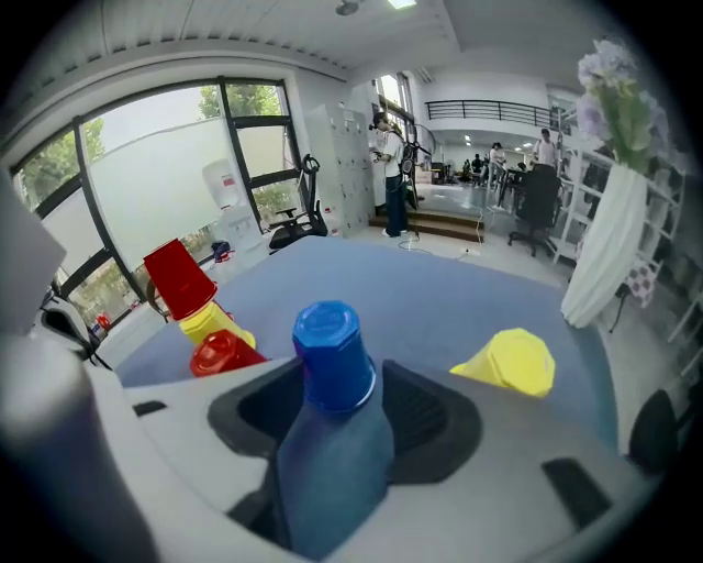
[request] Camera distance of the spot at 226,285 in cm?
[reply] 35 cm
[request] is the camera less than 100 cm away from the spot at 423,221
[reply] no
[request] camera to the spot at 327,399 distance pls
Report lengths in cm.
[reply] 12 cm
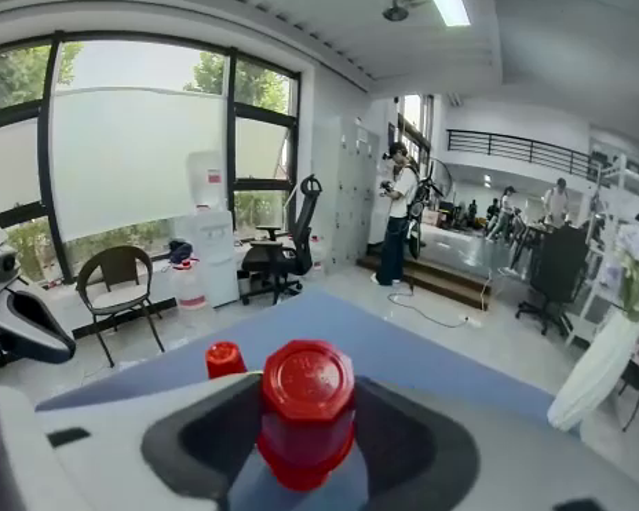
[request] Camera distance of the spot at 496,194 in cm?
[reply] 516 cm
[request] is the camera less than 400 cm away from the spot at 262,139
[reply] yes
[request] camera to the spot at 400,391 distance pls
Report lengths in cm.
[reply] 7 cm
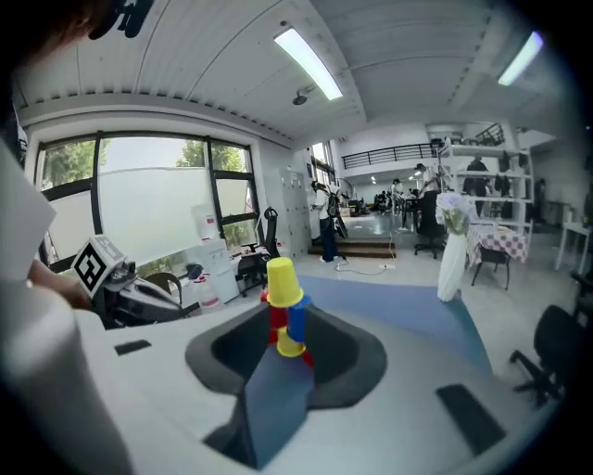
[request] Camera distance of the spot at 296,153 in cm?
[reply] 360 cm
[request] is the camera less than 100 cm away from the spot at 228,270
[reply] no
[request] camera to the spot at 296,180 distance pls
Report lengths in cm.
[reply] 277 cm
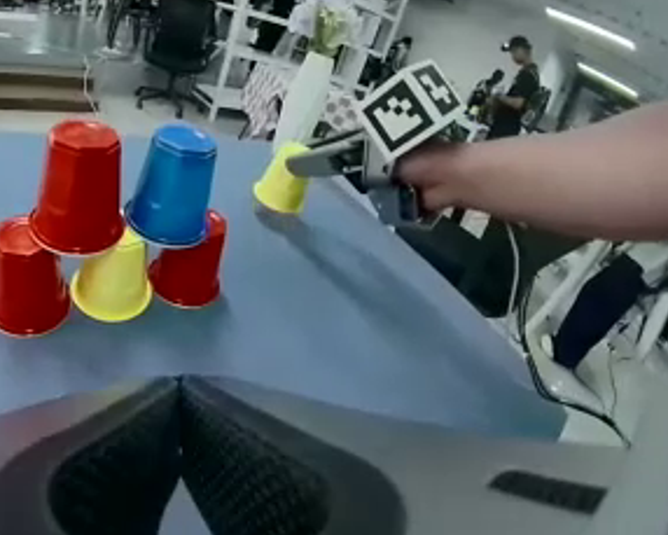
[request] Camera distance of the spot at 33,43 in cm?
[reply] 217 cm
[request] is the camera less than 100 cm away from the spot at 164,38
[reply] no
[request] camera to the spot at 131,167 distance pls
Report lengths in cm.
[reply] 44 cm
